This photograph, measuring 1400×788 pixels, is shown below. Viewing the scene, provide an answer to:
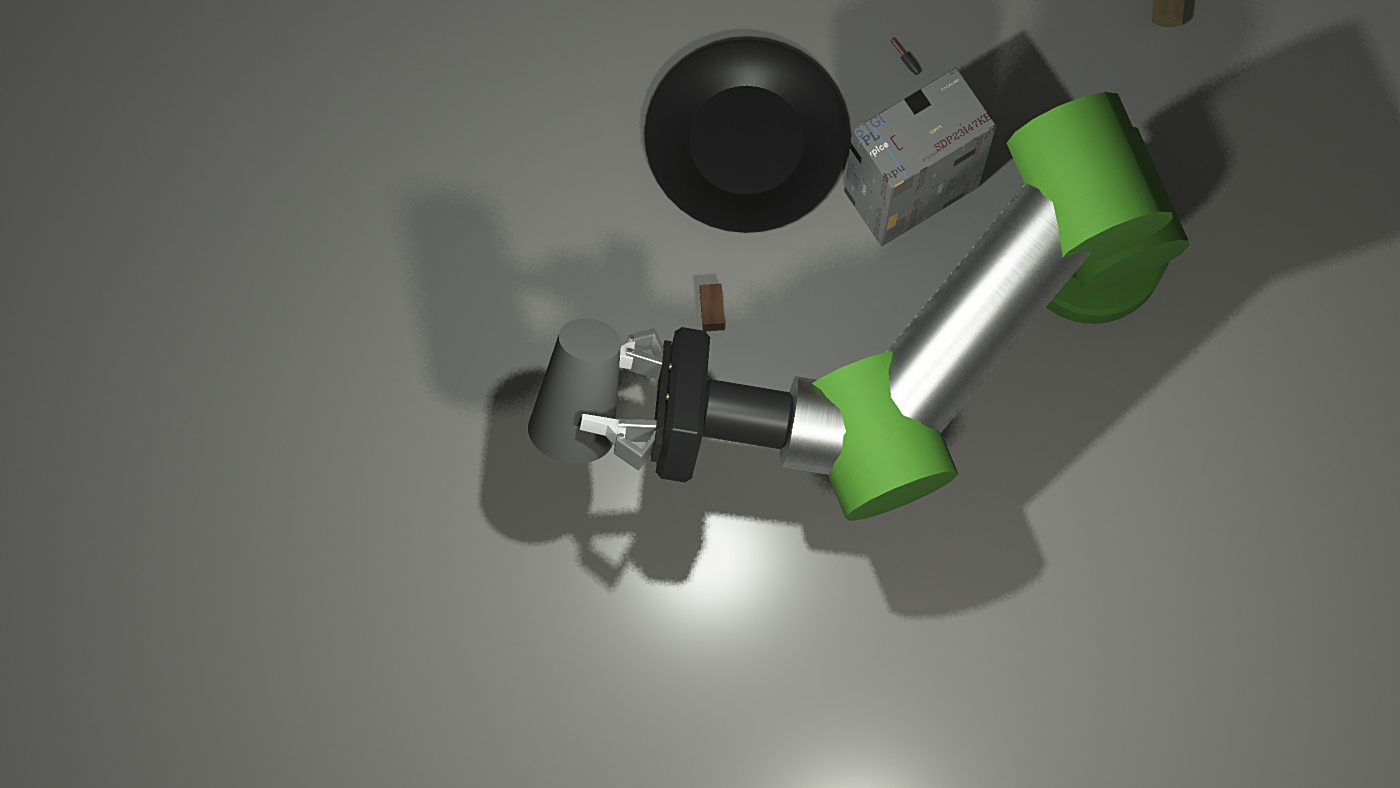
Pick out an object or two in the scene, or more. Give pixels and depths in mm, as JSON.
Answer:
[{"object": "plug", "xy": [907, 58], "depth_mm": 2433}, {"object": "block", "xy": [712, 307], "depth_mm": 2367}]

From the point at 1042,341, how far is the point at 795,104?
295 mm

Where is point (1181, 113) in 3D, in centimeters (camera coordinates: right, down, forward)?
(41.5, -24.2, 242.8)

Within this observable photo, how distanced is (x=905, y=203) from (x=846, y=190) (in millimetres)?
101

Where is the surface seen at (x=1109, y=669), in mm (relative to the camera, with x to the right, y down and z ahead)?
(337, 227, 2317)

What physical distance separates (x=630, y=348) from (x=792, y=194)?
28.2cm

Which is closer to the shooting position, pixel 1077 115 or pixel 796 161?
pixel 1077 115

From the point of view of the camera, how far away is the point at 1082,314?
235.7cm

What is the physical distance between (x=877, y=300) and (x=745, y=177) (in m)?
0.16

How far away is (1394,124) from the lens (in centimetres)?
242.4

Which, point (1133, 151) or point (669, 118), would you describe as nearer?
point (1133, 151)

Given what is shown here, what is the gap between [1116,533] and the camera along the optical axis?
234.3 centimetres

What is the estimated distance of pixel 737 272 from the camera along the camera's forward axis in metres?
2.40

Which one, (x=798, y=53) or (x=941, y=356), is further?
(x=798, y=53)

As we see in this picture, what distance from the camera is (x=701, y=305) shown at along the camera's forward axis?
7.768 feet

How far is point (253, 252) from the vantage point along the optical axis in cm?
240.7

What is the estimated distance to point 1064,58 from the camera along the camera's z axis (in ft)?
8.01

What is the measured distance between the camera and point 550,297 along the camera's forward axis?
239.5cm
